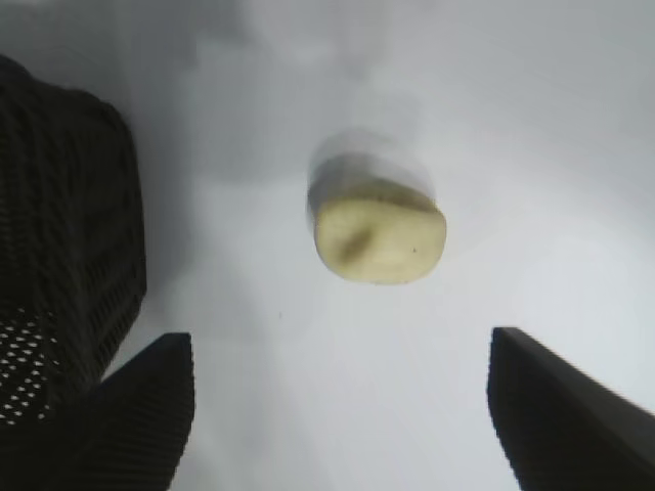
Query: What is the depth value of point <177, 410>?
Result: around 110 millimetres
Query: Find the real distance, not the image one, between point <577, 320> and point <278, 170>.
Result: around 164 millimetres
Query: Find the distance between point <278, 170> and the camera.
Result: around 256 millimetres
